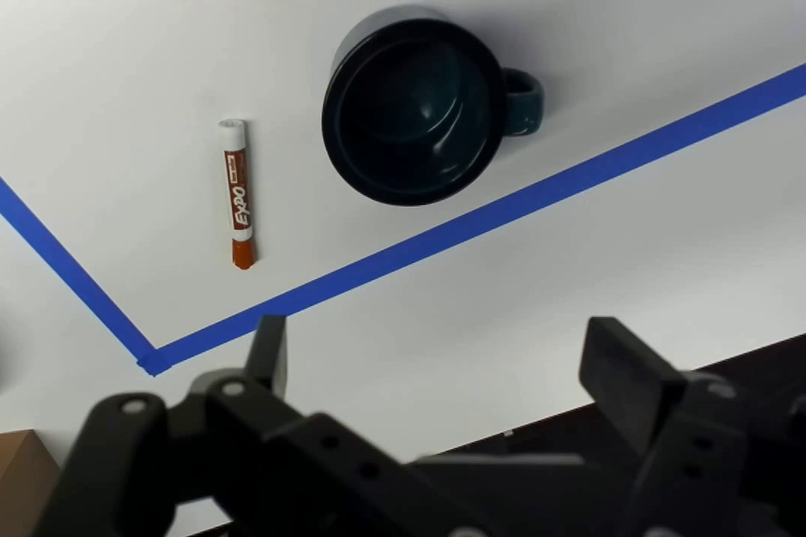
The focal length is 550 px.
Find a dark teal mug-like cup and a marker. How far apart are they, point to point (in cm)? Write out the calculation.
Dark teal mug-like cup: at (414, 112), depth ≈ 37.8 cm
Marker: at (239, 195), depth ≈ 41.3 cm
Difference in the image plane ≈ 13.6 cm
Depth difference = 41.3 − 37.8 = 3.5 cm
Straight-line distance = √(difference in the image plane² + depth difference²) = √(13.6² + 3.5²) = 14.0 cm
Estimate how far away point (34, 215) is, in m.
0.441
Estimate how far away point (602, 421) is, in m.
0.562
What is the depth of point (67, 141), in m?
0.407
